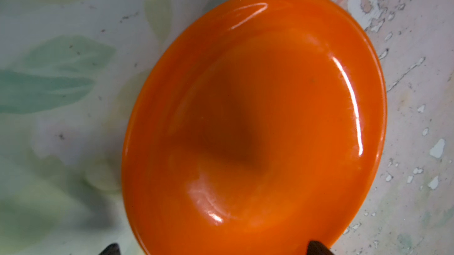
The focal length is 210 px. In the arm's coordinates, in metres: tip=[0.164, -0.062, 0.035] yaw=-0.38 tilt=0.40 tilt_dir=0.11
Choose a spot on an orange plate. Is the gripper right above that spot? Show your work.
Orange plate: pixel (256, 136)
Going straight down, the gripper lands at: (198, 224)
Offset right in the image: about 0.034 m
Offset up in the image: about 0.041 m
Image right, in the arm's axes = (cos(yaw), sin(yaw)) = (cos(-0.38), sin(-0.38)) = (0.929, -0.371)
Image up, in the arm's axes = (-sin(yaw), cos(yaw)) = (0.371, 0.929)
Move = offset right * image right + offset up * image up = 0.034 * (0.929, -0.371) + 0.041 * (0.371, 0.929) = (0.047, 0.025) m
Target = tip + move = (0.164, -0.062) + (0.047, 0.025) = (0.211, -0.037) m
Length of the move = sqrt(0.047^2 + 0.025^2) = 0.053 m
Lined up (within 0.02 m)? 0.053 >= 0.02, so no
